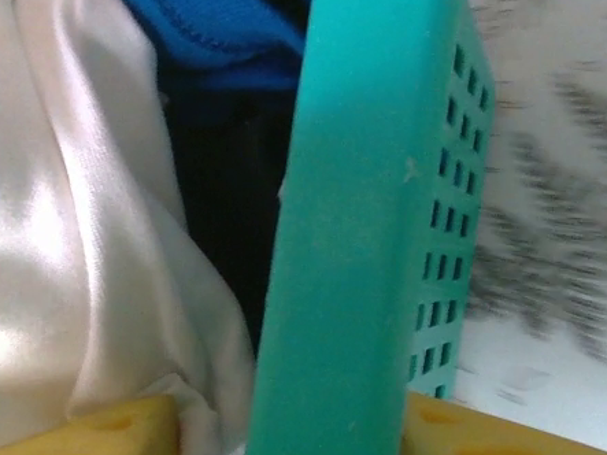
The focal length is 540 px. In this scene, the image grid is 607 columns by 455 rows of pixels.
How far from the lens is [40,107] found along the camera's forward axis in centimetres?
8.4

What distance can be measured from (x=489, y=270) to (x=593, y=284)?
26 millimetres

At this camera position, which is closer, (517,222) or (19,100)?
(19,100)

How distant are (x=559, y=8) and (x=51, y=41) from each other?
129mm

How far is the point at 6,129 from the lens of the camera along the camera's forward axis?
8.0 cm

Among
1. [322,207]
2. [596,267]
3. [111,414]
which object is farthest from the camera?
[596,267]

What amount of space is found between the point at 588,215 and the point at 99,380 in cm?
11.8

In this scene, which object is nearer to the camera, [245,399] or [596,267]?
[245,399]

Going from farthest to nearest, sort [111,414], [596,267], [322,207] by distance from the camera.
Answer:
[596,267] > [111,414] > [322,207]

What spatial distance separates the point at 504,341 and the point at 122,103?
0.372 ft

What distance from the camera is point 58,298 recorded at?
8.0cm

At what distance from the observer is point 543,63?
14.6cm

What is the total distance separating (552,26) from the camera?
0.478 feet

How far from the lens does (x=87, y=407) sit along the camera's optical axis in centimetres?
8.1

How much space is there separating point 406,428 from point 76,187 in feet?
0.20

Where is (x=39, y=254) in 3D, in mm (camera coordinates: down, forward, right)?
(4, 81, -41)

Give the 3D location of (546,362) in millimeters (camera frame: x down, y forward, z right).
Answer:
(34, 138, 60)

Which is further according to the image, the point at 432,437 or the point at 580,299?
the point at 580,299

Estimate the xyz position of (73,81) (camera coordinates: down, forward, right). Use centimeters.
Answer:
(-2.4, 8.4, -3.7)

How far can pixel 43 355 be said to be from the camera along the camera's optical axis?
0.264ft

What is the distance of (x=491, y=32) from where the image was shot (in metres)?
0.16

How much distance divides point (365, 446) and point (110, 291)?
0.04 metres

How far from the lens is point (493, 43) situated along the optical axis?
15.6 centimetres
